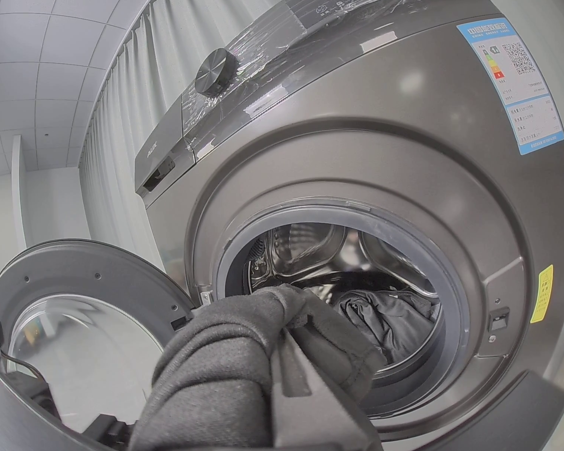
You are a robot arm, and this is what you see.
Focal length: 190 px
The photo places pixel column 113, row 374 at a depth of 18 centimeters.
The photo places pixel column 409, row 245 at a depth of 15 centimeters.
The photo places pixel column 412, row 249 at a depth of 15 centimeters.
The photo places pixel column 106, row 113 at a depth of 157 centimeters.
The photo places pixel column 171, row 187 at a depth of 28 centimeters.
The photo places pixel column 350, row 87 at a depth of 13 centimeters.
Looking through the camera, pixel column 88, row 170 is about 225 centimeters away.
